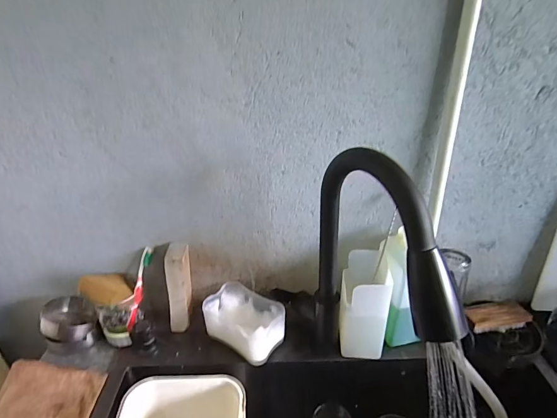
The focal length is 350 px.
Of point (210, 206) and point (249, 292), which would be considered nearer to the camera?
point (210, 206)

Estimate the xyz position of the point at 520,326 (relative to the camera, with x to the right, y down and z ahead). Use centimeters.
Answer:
(44.0, 21.4, 64.7)

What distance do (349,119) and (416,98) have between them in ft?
0.338

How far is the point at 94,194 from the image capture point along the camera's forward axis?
24.04 inches

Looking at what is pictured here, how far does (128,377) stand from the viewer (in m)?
0.612

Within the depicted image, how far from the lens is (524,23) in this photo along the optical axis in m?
0.493

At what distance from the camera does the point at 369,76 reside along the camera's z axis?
20.65 inches

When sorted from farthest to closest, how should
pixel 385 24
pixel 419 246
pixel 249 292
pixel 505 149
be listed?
pixel 249 292 > pixel 505 149 > pixel 385 24 > pixel 419 246

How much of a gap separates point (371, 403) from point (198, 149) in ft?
1.866

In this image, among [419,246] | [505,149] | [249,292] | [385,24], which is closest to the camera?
[419,246]

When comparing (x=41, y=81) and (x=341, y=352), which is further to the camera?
(x=341, y=352)

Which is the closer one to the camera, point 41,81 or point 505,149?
point 41,81

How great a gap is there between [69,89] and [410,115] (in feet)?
1.700

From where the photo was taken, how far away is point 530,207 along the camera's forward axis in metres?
0.641

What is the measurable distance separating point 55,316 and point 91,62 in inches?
18.86

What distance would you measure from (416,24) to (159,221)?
51.2 cm

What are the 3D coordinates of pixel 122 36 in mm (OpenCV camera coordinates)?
(-216, -238, 487)

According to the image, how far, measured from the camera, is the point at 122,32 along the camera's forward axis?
0.485m

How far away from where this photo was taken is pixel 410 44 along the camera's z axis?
0.502 metres

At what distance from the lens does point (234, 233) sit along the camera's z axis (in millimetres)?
645

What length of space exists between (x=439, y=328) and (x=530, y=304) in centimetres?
50.7

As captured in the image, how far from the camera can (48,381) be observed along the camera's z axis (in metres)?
0.565

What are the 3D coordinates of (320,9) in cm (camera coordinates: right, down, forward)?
(5.7, -27.0, 48.1)
